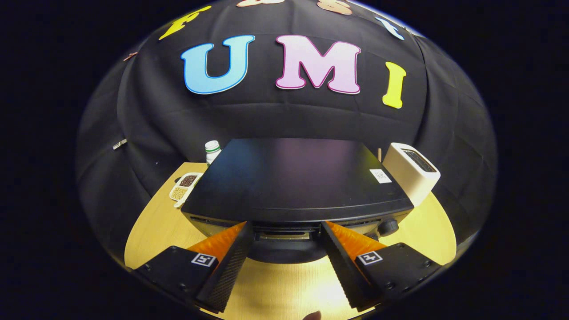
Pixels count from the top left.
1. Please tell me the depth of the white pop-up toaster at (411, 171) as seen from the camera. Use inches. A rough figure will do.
~12 in
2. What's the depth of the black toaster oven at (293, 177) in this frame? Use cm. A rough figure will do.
~21 cm
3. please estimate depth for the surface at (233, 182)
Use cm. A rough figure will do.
~19 cm
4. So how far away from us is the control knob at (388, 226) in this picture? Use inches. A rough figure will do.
~6 in
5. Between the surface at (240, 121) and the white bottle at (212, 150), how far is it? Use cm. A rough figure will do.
~25 cm
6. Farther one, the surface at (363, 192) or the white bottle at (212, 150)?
The white bottle at (212, 150)
